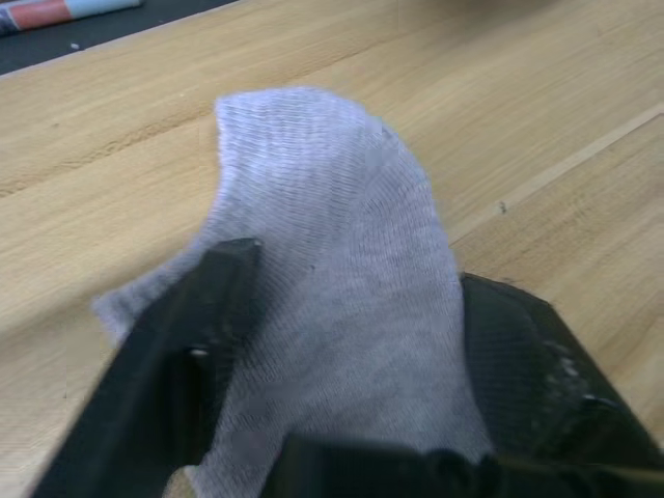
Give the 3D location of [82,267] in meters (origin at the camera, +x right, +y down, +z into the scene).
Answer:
(-0.065, 0.005, 0.105)

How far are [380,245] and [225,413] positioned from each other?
0.053 m

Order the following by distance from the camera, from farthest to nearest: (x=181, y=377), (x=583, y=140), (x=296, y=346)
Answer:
(x=583, y=140)
(x=296, y=346)
(x=181, y=377)

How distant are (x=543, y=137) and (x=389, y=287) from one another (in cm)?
8.1

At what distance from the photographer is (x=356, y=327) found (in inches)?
3.75

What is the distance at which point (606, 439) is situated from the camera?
6.3 centimetres

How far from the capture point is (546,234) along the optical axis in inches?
4.78

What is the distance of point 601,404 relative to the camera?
0.062 m

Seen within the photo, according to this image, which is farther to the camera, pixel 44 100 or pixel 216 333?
pixel 44 100

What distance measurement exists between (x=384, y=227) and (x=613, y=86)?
111mm

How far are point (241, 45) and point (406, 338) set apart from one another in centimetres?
10.9

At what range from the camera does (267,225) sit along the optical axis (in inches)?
4.04

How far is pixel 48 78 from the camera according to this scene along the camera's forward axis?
0.124 m

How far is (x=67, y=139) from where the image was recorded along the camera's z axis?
11.7 centimetres

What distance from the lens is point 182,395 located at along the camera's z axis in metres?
0.064

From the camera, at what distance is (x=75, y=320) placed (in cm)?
10.0

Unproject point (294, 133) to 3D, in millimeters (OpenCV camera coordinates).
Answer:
(-10, -32, 113)

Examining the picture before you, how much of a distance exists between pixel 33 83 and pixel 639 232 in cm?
19.2

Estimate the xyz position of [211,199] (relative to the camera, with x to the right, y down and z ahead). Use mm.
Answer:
(-33, -14, 112)

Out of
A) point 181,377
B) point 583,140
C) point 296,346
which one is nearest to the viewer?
point 181,377

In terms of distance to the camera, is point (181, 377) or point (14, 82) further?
point (14, 82)

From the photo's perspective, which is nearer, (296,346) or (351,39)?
(296,346)

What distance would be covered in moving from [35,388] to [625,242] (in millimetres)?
165
